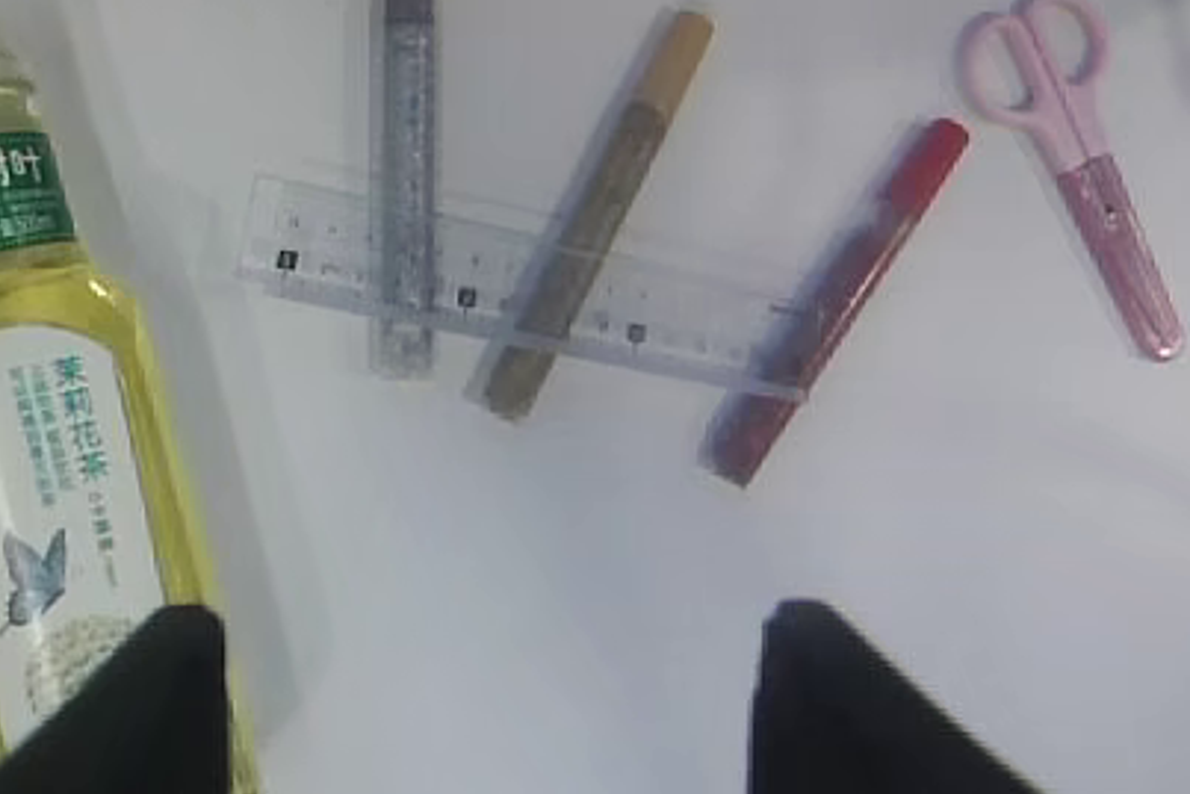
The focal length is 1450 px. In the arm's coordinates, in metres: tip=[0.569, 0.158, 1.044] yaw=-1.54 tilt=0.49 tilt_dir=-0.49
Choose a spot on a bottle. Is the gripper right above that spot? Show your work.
Bottle: at (28, 461)
Going straight down, the gripper lands at: (214, 484)
Error right in the picture: about -0.046 m
Error up in the picture: about 0.009 m
Picture right, in the arm's axes = (cos(yaw), sin(yaw)) = (cos(-1.54), sin(-1.54)) = (0.031, -1.000)
Picture up, in the arm's axes = (-sin(yaw), cos(yaw)) = (1.000, 0.031)
Move = error right * picture right + error up * picture up = -0.046 * (0.031, -1.000) + 0.009 * (1.000, 0.031) = (0.008, 0.046) m
Target = tip + move = (0.569, 0.158) + (0.008, 0.046) = (0.577, 0.204) m
Distance to move = sqrt(0.008^2 + 0.046^2) = 0.047 m
Lined up (within 0.02 m)? 0.047 >= 0.02, so no
